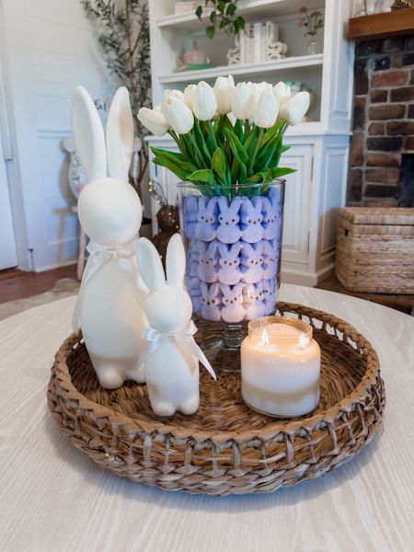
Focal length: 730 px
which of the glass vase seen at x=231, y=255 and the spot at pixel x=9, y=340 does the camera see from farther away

spot at pixel x=9, y=340

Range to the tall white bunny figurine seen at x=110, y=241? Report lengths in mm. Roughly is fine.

982

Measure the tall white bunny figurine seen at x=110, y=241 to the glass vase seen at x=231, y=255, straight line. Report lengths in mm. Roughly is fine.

183

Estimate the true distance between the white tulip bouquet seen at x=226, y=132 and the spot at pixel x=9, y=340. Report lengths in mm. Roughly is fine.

537

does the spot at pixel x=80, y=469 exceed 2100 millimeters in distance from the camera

no

